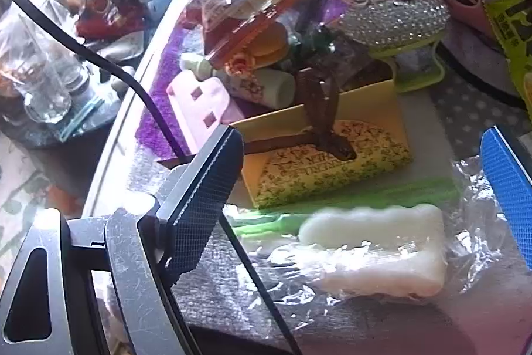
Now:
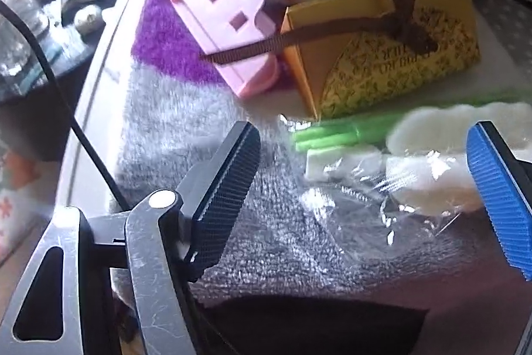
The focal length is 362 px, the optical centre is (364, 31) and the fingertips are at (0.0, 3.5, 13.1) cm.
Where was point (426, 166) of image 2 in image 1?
[324, 258]
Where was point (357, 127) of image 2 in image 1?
[280, 218]
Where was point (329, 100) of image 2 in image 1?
[263, 194]
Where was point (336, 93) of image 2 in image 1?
[268, 190]
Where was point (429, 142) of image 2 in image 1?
[328, 239]
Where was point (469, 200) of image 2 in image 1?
[361, 288]
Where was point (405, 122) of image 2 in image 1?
[310, 222]
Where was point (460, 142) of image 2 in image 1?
[354, 241]
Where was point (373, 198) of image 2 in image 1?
[283, 279]
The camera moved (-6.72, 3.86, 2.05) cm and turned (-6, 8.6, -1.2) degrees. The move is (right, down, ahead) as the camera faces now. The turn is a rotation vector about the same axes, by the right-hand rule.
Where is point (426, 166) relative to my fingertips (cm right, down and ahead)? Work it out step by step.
In image 1: (324, 258)
Lens distortion: large, but it mostly cancels out here
Corrected for the turn = (324, 258) rotated by (6, -8.6, 1.2) degrees = (267, 212)
Disparity in x = 267 − 426 = -159 px
Pixels from centre = 267 − 364 = -97 px
Depth = (focal length × move right − pixels from centre × move ahead) / disparity = (362 × (-6.72) − (-97) × 2.05) / (-159) = (-2432.64 − (-198.85)) / (-159) = -2233.79 / (-159) = 14.0 cm
Right of the camera ≈ 2.5 cm
Down from the camera ≈ 5.5 cm
From the fingertips = (right, down, depth) − fingertips = (2.5, 5.5, 14.0) − (0.0, 3.5, 13.1) = (2.5, 2.0, 0.9) cm
If I closed now, would that point be between the fingertips? no
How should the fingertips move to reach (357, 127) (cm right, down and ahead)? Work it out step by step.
In image 1: (280, 218)
Lens distortion: too large to triangulate
Depth by eye ≈ 14.6 cm
Right of the camera = (x − centre x) × depth / focal length = (357 − 364) × 14.6 / 362 = -0.3 cm
Down from the camera = (y − centre y) × depth / focal length = (127 − 31) × 14.6 / 362 = 3.9 cm
From the fingertips = (right, down, depth) − fingertips = (-0.3, 3.9, 14.6) − (0.0, 3.5, 13.1) = (-0.3, 0.4, 1.5) cm
If I closed now, would that point be between the fingertips? maybe
